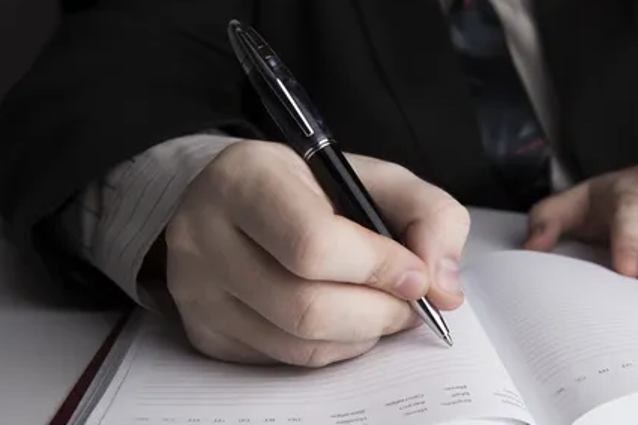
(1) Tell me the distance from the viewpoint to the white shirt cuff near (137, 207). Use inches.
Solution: 22.9 in
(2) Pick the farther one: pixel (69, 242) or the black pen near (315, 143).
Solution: pixel (69, 242)
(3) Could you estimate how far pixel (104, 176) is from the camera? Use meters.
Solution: 0.610 m
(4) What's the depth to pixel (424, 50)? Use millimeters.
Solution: 777 mm
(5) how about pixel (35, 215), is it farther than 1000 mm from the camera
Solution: no
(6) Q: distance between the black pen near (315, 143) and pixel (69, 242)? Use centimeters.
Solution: 14.3 cm
